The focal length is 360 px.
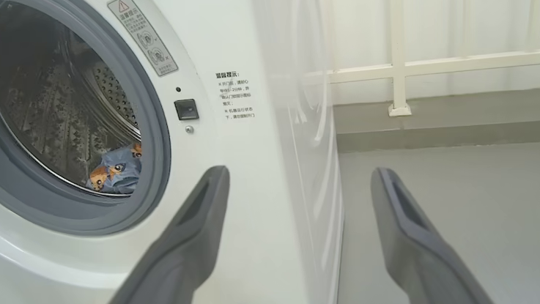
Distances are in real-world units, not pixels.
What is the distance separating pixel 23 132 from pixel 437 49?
99.9cm

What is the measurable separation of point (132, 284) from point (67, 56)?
0.77 metres

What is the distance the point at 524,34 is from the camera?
3.043 feet

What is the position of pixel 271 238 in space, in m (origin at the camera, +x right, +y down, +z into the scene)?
(0.001, 0.093, 0.403)

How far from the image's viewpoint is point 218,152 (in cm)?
38.2

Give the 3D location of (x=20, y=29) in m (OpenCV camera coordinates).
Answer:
(-0.385, -0.188, 0.547)

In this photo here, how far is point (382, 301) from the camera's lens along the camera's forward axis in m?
0.65

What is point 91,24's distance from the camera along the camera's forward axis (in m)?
0.34

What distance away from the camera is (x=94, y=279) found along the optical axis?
0.53m

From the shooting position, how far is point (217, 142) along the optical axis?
1.171ft

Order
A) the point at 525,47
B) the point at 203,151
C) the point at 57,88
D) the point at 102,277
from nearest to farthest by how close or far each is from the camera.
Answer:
the point at 203,151
the point at 102,277
the point at 57,88
the point at 525,47

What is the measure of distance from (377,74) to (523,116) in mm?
421

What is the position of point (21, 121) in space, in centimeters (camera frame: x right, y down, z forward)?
(-38.4, -4.8, 56.4)

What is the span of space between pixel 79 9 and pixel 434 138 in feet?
3.11

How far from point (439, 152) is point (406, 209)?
1.04m

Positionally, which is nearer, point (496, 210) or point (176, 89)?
point (176, 89)

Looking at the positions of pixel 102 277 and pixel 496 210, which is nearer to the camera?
pixel 102 277

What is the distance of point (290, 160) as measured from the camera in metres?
0.37

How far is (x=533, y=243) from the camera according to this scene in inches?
27.31

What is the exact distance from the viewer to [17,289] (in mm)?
573

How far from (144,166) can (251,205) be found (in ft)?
0.43

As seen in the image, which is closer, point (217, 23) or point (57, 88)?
point (217, 23)

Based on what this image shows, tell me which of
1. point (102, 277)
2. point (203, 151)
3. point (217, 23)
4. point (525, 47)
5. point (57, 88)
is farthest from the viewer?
point (525, 47)
